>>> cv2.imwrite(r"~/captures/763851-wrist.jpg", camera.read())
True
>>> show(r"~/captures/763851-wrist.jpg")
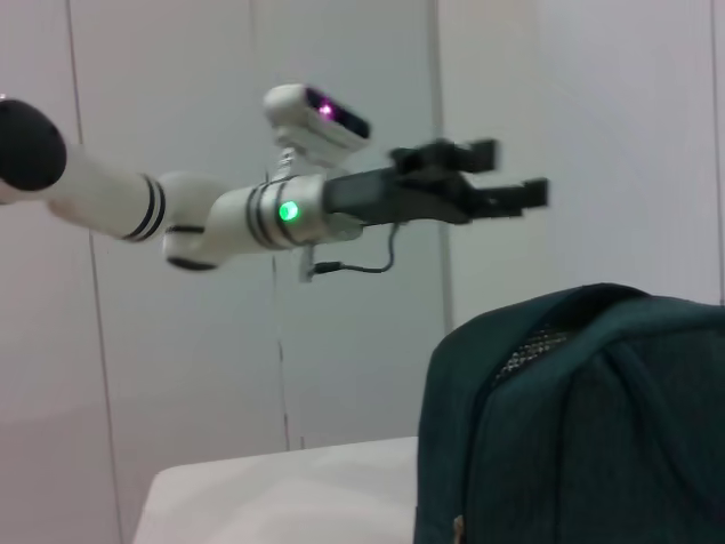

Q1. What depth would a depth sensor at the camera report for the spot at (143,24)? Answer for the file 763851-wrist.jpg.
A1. About 145 cm

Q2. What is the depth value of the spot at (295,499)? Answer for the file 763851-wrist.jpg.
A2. About 65 cm

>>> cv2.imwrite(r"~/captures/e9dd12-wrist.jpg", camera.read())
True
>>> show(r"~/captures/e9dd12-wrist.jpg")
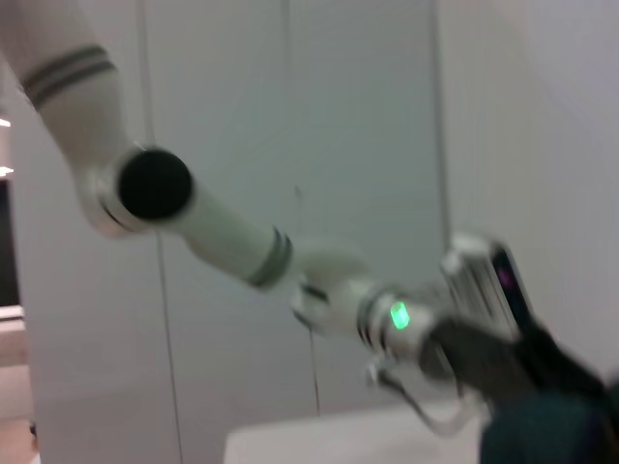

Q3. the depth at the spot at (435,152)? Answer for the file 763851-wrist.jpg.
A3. About 48 cm

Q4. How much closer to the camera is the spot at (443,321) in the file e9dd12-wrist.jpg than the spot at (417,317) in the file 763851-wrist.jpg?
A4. 112 cm

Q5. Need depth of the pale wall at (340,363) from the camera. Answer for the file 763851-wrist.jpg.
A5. About 152 cm

